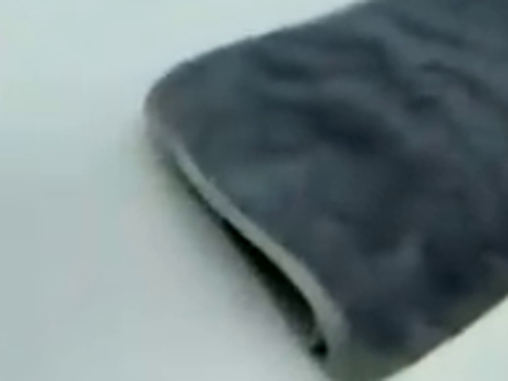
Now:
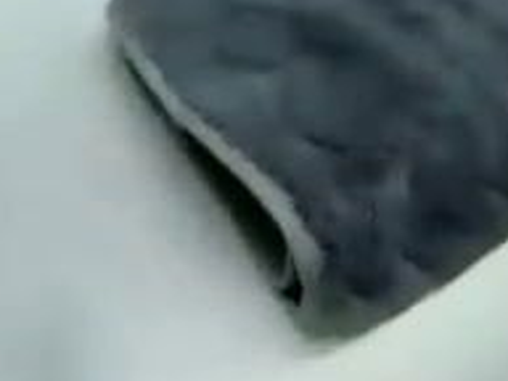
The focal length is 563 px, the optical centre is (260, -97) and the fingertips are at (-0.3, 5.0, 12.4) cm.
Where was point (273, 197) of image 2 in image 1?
[299, 272]
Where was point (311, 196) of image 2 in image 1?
[334, 269]
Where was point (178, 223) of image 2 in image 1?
[216, 296]
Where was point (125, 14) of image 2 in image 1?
[163, 108]
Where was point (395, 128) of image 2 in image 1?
[407, 203]
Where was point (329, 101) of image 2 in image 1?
[349, 182]
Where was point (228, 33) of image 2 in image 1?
[259, 123]
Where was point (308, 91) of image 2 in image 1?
[330, 174]
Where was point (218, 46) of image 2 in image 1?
[249, 136]
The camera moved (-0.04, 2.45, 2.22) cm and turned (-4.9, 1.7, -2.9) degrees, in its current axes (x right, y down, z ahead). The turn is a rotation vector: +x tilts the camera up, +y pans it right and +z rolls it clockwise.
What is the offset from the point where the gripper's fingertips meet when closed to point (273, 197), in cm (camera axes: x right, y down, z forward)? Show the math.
In image 1: (299, 272)
Lens distortion: too large to triangulate
Depth by eye ≈ 13.6 cm
Right of the camera ≈ 0.3 cm
Down from the camera ≈ 7.9 cm
From the fingertips = (right, down, depth) - fingertips = (0.3, 7.9, 13.6) - (-0.3, 5.0, 12.4) = (0.6, 2.9, 1.2) cm
If I closed now, would that point be between the fingertips? no
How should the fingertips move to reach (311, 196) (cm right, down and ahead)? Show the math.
In image 1: (334, 269)
Lens distortion: too large to triangulate
Depth by eye ≈ 13.7 cm
Right of the camera ≈ 1.4 cm
Down from the camera ≈ 7.9 cm
From the fingertips = (right, down, depth) - fingertips = (1.4, 7.9, 13.7) - (-0.3, 5.0, 12.4) = (1.7, 2.9, 1.3) cm
If I closed now, would that point be between the fingertips? no
